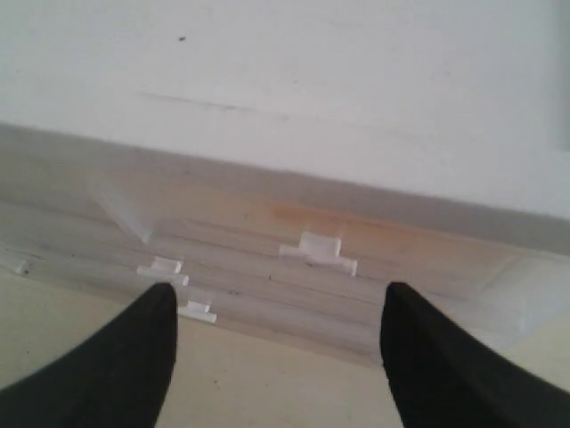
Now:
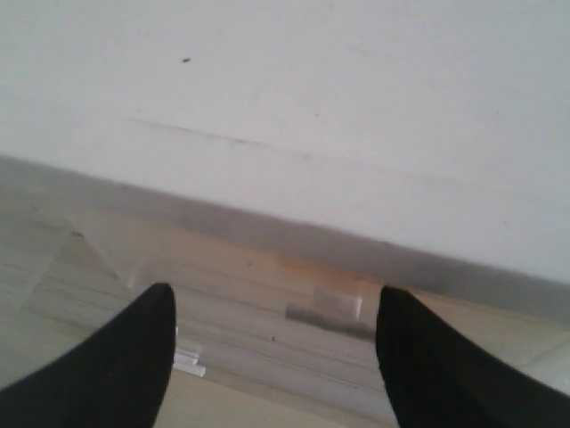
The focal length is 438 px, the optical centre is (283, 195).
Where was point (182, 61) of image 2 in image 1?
[178, 39]
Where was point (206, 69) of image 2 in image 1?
[199, 45]
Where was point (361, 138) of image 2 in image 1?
[331, 100]
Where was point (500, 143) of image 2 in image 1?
[446, 98]
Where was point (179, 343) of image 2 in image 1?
[192, 295]
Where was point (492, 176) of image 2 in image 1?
[437, 126]
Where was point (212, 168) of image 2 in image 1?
[208, 131]
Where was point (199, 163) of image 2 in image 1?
[197, 127]
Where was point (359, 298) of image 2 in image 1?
[339, 239]
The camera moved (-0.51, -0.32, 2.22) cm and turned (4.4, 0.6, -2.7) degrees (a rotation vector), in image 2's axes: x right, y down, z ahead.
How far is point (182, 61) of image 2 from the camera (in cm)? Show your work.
Same point in image 1: (178, 39)
Lens distortion: small
With the camera's turn undone = (178, 39) rotated by (-4.4, -0.6, 2.7) degrees = (182, 71)
Shift in y = 71 − 61 = 10 px
Pixels from centre = 71 − 195 = -124 px
Depth = (focal length × move down − pixels from centre × move ahead) ÷ shift = (438 × (-0.32) − (-124) × 2.22) ÷ 10 = (-140.16 − (-275.28)) ÷ 10 = 135.12 ÷ 10 = 13.5 cm
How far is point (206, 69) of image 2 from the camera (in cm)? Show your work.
Same point in image 1: (199, 45)
Lens distortion: small
With the camera's turn undone = (199, 45) rotated by (-4.4, -0.6, 2.7) degrees = (202, 78)
Shift in y = 78 − 69 = 9 px, too small to triangulate
Estimated depth ≈ 12.6 cm
